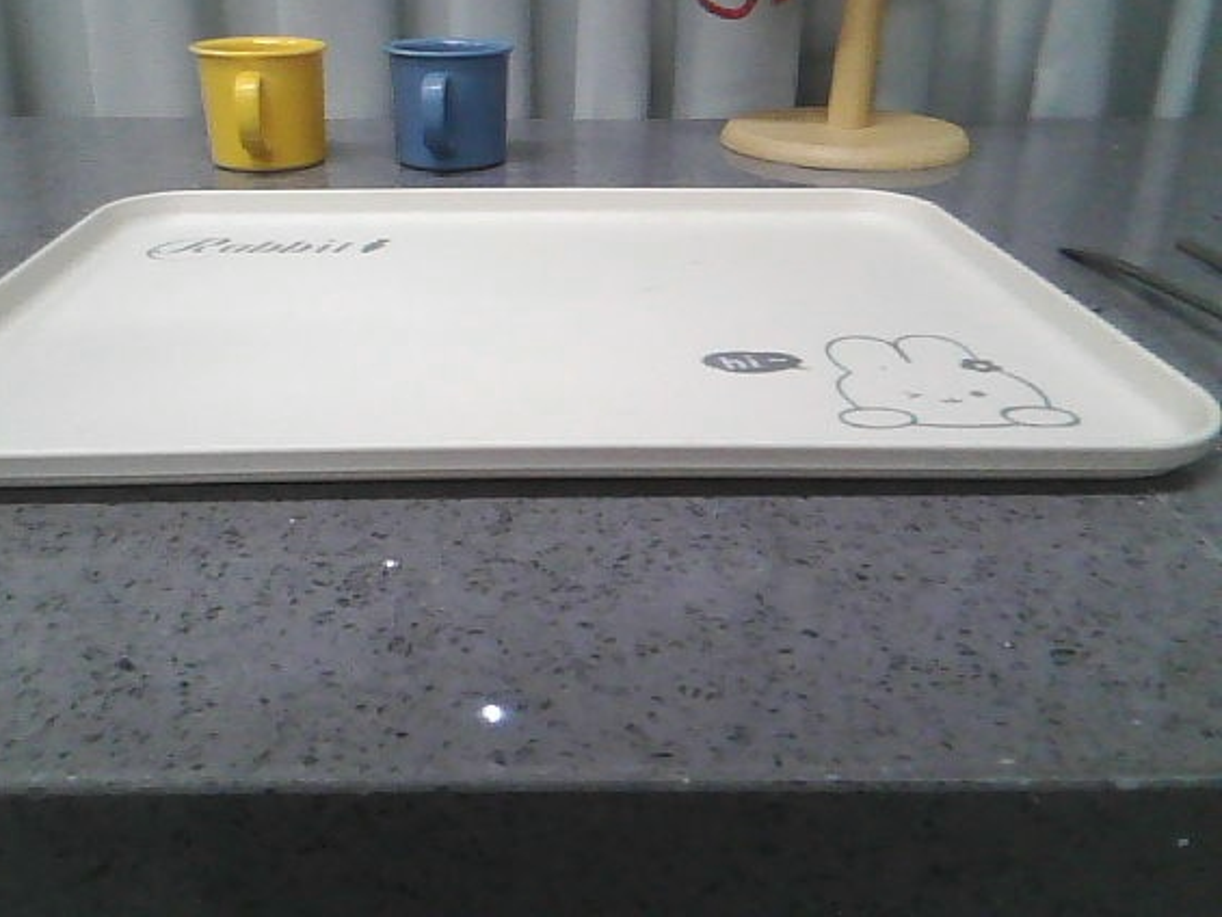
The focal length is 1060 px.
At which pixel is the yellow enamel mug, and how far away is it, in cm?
(267, 96), 59.0 cm
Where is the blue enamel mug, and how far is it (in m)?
(450, 94), 0.593 m
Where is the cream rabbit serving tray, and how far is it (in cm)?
(1017, 366), 34.7 cm
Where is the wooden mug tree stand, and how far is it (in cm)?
(851, 133), 66.7 cm
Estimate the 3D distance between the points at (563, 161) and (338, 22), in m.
0.204
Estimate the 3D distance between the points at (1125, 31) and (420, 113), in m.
0.588
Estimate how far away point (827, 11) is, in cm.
81.2
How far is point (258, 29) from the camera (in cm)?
81.9
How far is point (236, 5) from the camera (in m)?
0.816
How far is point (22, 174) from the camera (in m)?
0.810
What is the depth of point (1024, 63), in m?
0.818
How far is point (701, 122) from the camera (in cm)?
78.5
